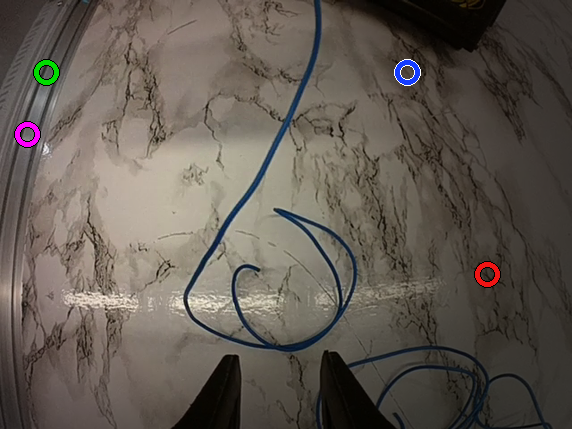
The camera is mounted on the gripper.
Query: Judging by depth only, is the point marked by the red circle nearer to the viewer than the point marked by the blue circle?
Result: Yes
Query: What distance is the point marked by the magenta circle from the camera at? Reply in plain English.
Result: Looking through the camera, the point marked by the magenta circle is about 21.3 centimeters away.
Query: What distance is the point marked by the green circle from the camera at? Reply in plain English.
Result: The camera is separated from the point marked by the green circle by 23.5 centimeters.
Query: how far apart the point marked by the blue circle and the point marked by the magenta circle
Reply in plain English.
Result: In the real scene, the point marked by the blue circle and the point marked by the magenta circle are separated by 32.9 centimeters, point to point.
